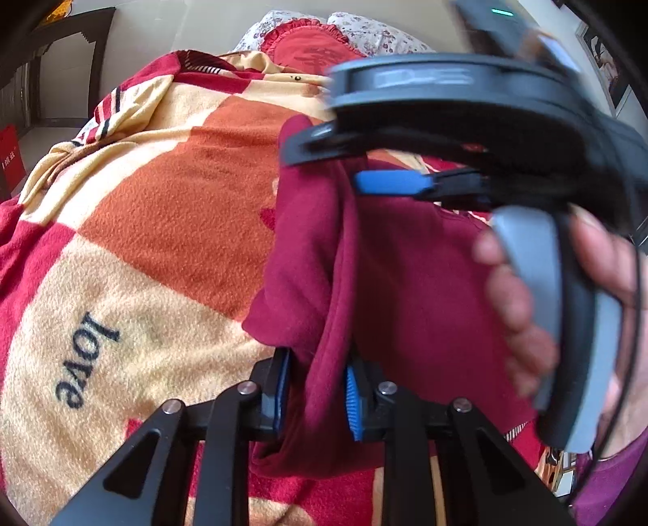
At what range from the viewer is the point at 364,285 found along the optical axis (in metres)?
0.152

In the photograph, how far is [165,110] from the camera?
0.591ft

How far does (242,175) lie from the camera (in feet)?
0.612

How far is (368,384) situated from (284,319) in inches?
1.80

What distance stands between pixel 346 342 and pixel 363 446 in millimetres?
67

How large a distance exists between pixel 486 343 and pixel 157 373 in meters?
0.269

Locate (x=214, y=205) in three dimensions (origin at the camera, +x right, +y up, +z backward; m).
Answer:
(-0.068, 0.049, -0.159)

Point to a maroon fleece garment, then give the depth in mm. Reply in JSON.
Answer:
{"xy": [412, 283], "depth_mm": 188}

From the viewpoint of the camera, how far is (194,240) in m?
0.141

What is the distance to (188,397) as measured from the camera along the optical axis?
0.104 metres

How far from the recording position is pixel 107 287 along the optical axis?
10.2cm

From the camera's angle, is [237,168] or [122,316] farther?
[237,168]

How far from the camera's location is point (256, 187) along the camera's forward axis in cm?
18.9

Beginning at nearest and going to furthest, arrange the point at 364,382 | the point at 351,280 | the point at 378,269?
the point at 364,382
the point at 351,280
the point at 378,269

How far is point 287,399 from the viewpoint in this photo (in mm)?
85

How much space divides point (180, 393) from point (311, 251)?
97 millimetres

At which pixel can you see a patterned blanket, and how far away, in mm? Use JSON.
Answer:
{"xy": [162, 202], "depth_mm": 136}

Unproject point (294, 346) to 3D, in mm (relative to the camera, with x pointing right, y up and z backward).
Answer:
(-8, -29, -102)

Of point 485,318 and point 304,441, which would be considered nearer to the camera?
point 304,441
